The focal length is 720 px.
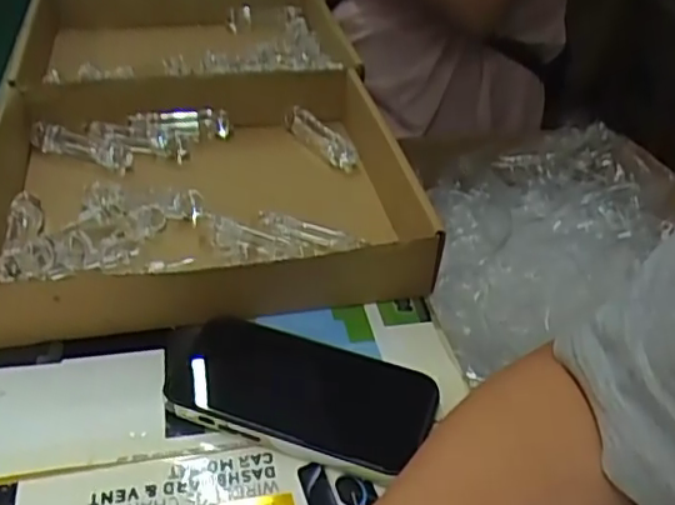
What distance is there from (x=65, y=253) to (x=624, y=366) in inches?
13.68

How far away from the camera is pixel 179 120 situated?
0.664 metres

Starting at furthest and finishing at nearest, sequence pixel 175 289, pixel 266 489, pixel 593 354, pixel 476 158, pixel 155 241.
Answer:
pixel 476 158
pixel 155 241
pixel 175 289
pixel 266 489
pixel 593 354

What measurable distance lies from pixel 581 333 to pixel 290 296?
19.5 centimetres

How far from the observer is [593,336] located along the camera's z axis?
0.345 m

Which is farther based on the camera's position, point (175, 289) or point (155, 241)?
point (155, 241)

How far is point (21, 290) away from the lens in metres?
0.427

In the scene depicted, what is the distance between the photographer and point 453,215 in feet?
2.512

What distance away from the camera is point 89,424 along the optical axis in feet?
1.336

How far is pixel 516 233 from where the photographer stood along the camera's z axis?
70.5 centimetres

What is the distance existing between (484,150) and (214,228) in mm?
418

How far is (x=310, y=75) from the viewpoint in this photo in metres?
0.702

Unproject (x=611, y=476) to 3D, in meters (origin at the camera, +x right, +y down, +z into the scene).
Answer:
(0.123, 0.100, 0.321)

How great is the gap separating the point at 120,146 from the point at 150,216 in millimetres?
114

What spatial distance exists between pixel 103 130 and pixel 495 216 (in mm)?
396

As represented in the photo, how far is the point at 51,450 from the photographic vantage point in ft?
1.295

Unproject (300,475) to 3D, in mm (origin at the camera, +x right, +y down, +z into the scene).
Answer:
(-20, 121, 388)

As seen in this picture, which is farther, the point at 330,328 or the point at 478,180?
the point at 478,180

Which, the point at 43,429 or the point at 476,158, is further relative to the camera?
the point at 476,158

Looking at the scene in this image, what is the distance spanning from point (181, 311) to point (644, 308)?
276 millimetres

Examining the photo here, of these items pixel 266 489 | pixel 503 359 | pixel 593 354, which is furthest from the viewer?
pixel 503 359

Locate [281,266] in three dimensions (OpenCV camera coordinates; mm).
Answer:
(-35, 9, 454)

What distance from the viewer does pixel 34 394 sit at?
16.45 inches
